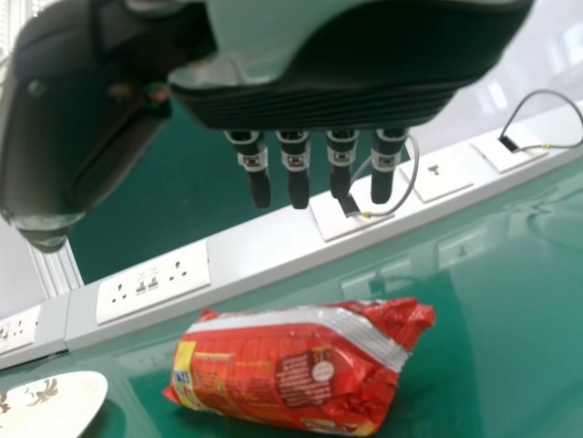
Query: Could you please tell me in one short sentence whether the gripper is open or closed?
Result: The gripper appears to be open, with nothing held between its fingers and thumb.
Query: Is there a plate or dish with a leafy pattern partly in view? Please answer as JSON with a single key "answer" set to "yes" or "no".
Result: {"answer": "yes"}
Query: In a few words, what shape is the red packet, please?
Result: Long and roughly cylindrical
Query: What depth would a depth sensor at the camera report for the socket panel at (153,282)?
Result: Estimated at 48.8 cm.
